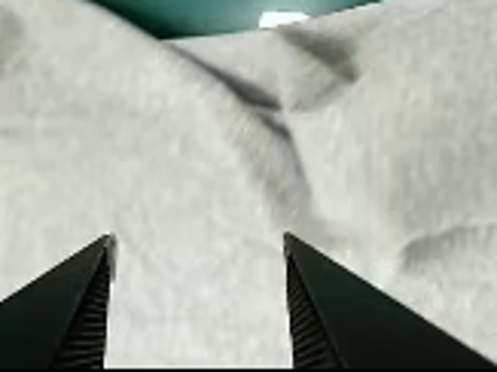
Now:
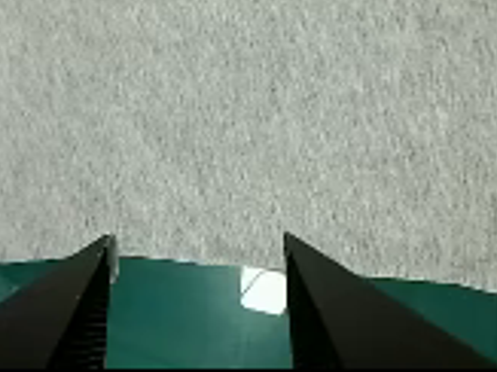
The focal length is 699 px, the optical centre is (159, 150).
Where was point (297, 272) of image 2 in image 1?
on the gripper
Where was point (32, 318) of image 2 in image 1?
on the gripper
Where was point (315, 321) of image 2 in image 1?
on the gripper
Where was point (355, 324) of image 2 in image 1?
on the gripper
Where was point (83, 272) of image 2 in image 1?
on the gripper
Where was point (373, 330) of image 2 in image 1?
on the gripper
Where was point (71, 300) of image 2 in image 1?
on the gripper
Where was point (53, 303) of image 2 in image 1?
on the gripper
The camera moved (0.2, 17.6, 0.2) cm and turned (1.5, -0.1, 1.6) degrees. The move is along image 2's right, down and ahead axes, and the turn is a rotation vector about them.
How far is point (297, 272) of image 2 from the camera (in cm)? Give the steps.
Same point in image 1: it moves with the camera, so can't triangulate
Depth by eye ≈ 16.0 cm
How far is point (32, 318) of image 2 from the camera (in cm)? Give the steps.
Same point in image 1: it moves with the camera, so can't triangulate
Depth by eye ≈ 11.8 cm
